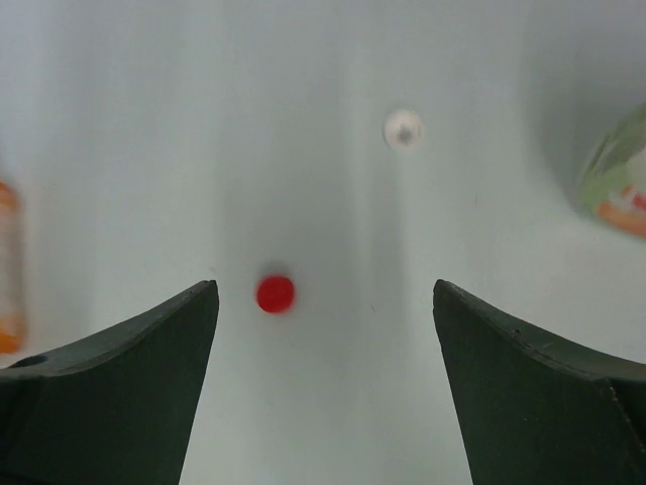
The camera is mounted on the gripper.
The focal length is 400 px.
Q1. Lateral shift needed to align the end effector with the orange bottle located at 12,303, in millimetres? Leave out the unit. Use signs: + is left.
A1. +297

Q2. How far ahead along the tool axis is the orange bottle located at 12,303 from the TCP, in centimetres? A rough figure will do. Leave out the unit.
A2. 11

